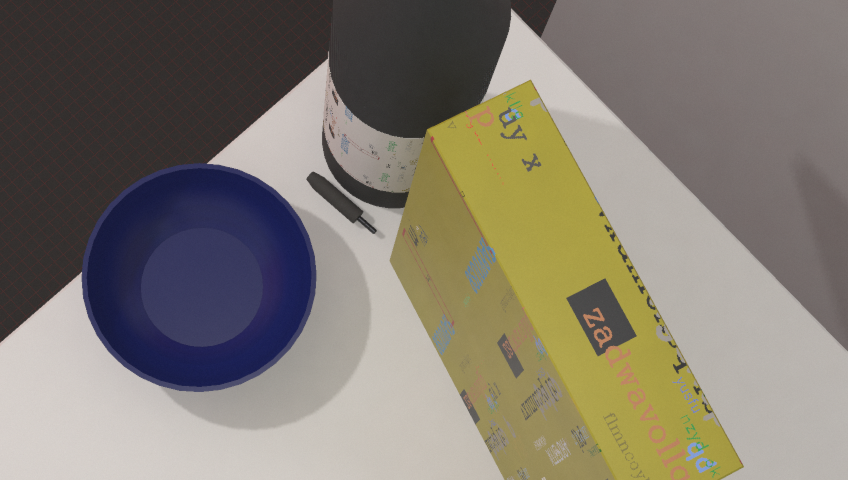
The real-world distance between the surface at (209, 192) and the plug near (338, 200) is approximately 8 cm.
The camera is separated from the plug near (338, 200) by 108 cm.
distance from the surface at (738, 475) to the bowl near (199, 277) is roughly 35 cm
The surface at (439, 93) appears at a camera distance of 86 cm.
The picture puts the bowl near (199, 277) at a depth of 107 cm.
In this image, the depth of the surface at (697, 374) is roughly 108 cm.
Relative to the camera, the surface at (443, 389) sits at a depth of 107 cm.
